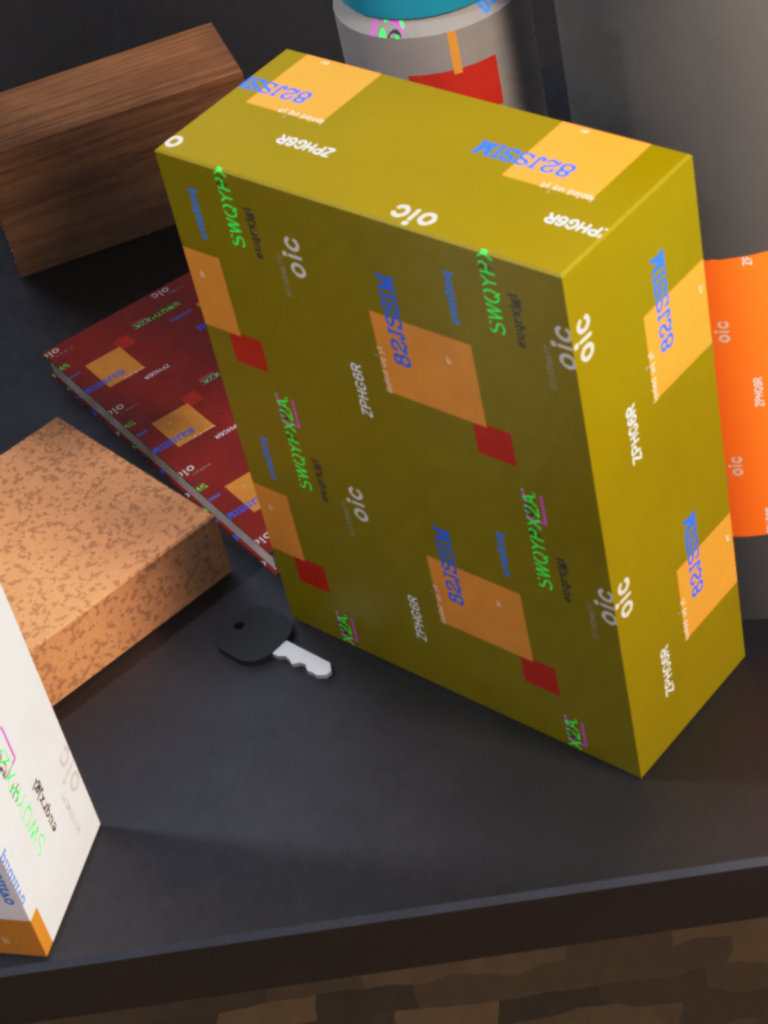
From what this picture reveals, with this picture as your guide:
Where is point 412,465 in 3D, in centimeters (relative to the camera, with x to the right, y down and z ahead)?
(0.9, -1.5, 68.6)

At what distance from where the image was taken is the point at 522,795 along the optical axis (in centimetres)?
71.9

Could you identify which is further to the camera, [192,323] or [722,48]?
[192,323]

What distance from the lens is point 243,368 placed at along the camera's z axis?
715 mm

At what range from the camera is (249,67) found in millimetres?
1438

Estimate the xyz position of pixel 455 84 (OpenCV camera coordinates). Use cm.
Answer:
(2.9, -17.6, 89.4)

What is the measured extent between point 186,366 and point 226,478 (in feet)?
0.261

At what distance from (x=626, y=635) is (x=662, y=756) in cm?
6.5

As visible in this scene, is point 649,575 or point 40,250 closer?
point 649,575

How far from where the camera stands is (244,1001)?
5.817 ft

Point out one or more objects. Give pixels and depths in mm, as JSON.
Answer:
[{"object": "key", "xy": [266, 641], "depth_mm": 793}]

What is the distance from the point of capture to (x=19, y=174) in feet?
3.199

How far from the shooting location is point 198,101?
38.68 inches

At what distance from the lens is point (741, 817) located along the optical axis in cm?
69.6

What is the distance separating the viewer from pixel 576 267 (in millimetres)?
585

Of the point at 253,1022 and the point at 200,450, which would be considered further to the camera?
the point at 253,1022

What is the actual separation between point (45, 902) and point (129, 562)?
0.474 feet

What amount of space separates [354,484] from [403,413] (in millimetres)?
52
